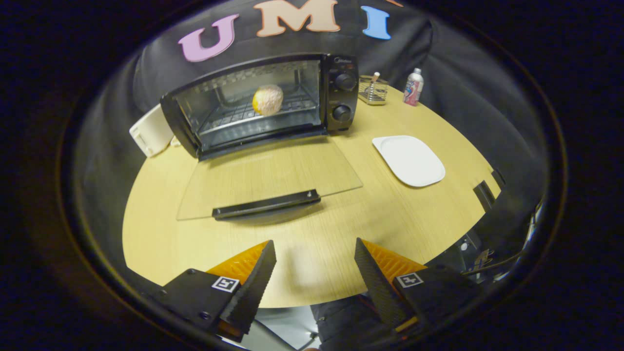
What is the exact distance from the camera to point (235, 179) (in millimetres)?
262

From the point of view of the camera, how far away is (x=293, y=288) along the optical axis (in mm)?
156

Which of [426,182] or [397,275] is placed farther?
[426,182]

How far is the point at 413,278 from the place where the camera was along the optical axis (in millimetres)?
61

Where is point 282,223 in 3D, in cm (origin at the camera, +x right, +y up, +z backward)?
(-4.7, -6.7, -21.4)

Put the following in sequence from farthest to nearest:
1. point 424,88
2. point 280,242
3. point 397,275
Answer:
1. point 424,88
2. point 280,242
3. point 397,275

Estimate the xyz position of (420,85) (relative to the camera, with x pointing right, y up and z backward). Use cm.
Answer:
(37.9, 40.2, -37.4)

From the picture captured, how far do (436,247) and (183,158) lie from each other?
59.0cm

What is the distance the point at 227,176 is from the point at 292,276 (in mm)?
225

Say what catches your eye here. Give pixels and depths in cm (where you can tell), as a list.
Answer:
- small wire basket (373,90)
- toaster oven (263,105): 22.1 cm
- dark door handle (266,204): 19.4 cm
- white plate (409,160): 28.0 cm
- bottle (413,87): 39.1 cm
- white box (152,130)

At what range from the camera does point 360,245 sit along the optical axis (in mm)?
131

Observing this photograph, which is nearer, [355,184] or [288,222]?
[288,222]

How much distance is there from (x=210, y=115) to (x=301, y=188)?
1.010 ft

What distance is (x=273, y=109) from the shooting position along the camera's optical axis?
0.778 feet

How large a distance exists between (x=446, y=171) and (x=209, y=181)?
1.636 feet

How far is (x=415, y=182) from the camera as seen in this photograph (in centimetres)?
24.4

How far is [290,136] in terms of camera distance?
290 millimetres

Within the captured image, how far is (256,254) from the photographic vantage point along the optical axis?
0.11m
